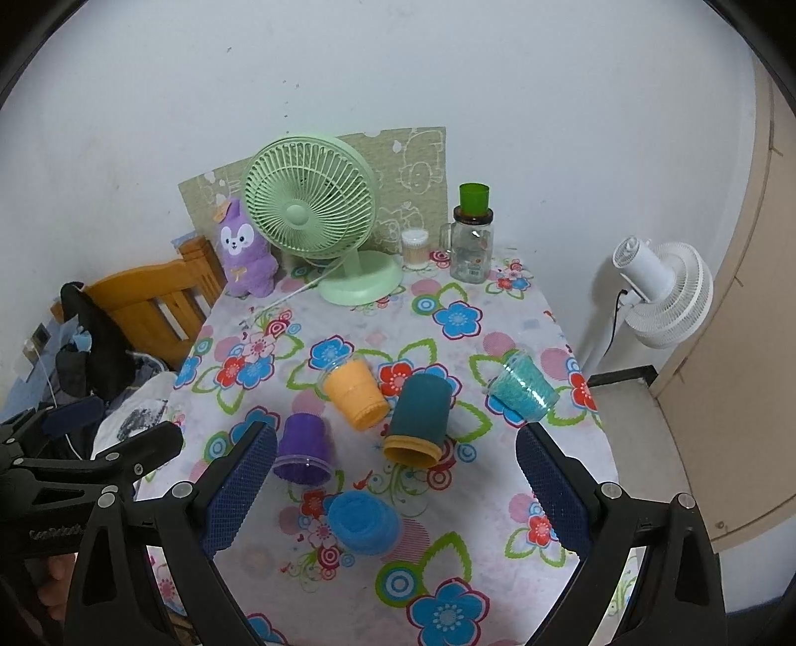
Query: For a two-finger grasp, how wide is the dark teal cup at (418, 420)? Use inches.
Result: Approximately 2.5 in.
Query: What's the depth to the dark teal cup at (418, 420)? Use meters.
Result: Approximately 0.336 m.
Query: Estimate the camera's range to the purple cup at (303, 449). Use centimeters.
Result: Approximately 30.9 cm.
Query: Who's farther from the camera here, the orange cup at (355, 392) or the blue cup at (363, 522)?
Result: The orange cup.
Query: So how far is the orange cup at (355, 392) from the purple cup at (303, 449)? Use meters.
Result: Approximately 0.097 m.
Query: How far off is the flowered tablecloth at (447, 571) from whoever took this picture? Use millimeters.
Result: Approximately 258 mm.
